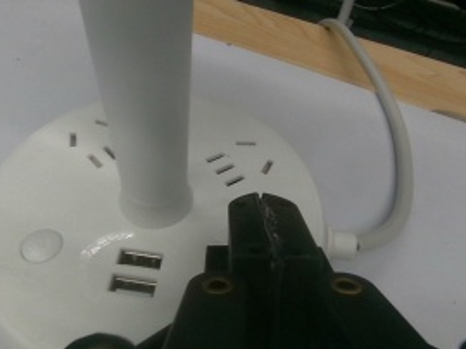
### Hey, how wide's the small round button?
Close to 1 cm.

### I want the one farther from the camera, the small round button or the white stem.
I'd go with the small round button.

